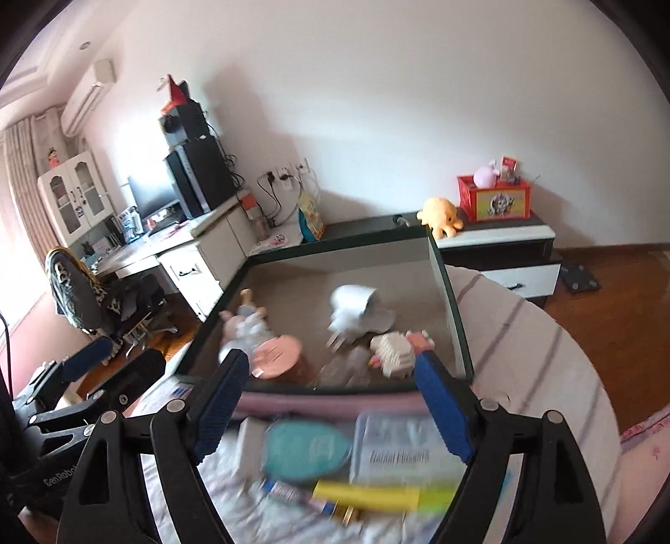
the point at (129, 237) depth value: 1.674 m.
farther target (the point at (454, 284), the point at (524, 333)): The point at (454, 284).
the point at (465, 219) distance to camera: 1.029 m.
